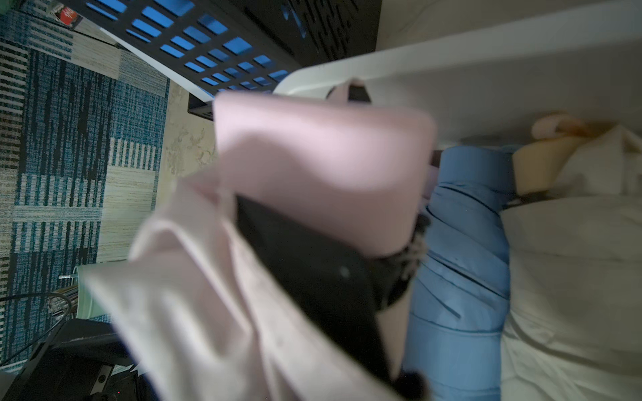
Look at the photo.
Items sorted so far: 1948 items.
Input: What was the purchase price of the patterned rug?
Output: The photo cannot show that.
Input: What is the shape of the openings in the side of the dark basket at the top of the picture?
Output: Elongated, with rounded ends.
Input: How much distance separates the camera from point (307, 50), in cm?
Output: 17.2
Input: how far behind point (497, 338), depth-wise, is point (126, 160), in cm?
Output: 51.4
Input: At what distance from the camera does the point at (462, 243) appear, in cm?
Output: 12.7
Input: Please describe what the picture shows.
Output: A blurry pale pink fabric item with a dark part is seen close up, beside a white bin holding blue and cream fabric items, with a dark perforated basket above and a patterned rug at the left.
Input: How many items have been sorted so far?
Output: 1948 items.
